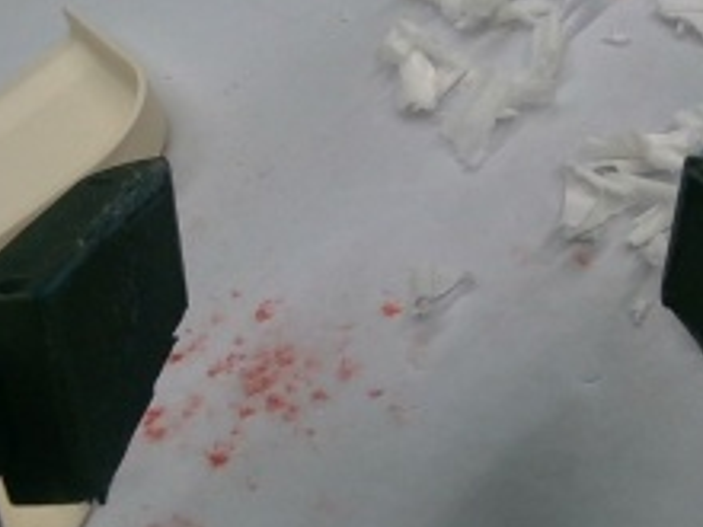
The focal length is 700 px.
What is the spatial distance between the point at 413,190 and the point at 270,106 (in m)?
0.063

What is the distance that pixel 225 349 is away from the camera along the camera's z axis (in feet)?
0.563

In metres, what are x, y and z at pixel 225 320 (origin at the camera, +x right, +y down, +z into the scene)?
(-0.031, 0.014, 0.177)

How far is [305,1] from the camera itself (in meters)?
0.249

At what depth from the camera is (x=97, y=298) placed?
85 mm

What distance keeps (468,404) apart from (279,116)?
113mm

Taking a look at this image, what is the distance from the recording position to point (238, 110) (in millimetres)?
224

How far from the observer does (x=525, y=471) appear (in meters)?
0.135

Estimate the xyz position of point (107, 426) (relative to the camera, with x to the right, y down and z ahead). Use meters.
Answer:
(-0.030, 0.020, 0.086)

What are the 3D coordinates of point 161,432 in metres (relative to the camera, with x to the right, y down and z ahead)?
(-0.044, 0.039, 0.164)

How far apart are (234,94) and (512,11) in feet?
0.303

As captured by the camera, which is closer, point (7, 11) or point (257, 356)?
point (257, 356)

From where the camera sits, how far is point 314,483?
14.6 centimetres

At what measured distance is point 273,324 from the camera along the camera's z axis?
17.2cm

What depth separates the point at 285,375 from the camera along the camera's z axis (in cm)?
16.3

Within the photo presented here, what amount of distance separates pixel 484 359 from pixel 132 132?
0.393 ft

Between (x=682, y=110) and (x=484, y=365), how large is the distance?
86 mm

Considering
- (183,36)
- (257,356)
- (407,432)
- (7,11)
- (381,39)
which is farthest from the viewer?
(7,11)

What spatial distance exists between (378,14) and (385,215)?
0.088 meters

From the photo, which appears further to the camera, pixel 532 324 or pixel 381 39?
pixel 381 39

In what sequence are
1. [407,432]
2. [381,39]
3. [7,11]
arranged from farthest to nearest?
[7,11]
[381,39]
[407,432]

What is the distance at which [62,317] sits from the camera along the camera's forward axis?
77 millimetres
